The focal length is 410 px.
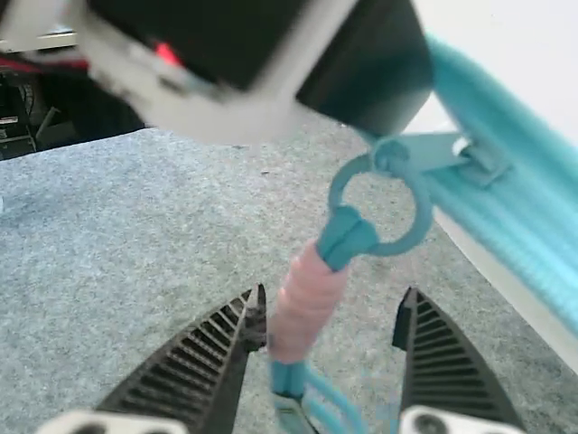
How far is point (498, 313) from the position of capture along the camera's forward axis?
36.0cm

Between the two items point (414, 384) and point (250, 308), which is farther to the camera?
point (250, 308)

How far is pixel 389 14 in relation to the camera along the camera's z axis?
6.9 cm

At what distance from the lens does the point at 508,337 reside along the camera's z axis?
0.343 m

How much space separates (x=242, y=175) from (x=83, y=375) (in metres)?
0.256

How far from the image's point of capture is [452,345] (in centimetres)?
9.7

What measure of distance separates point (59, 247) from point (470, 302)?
377mm

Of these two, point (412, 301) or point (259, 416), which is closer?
point (412, 301)

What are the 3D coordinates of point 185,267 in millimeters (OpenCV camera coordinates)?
(-88, 49, 364)

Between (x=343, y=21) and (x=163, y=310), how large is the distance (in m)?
0.304

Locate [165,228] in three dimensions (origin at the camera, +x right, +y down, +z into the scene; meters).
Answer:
(-0.116, 0.016, 0.401)

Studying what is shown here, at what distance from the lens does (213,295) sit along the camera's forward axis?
341mm

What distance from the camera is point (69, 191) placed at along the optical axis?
44.6 cm

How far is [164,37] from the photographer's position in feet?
0.197

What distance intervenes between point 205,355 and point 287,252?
0.283 metres

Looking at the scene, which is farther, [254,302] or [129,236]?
[129,236]

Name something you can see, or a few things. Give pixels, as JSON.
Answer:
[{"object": "ring", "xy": [379, 203]}]

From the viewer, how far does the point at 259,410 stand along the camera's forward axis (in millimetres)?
272
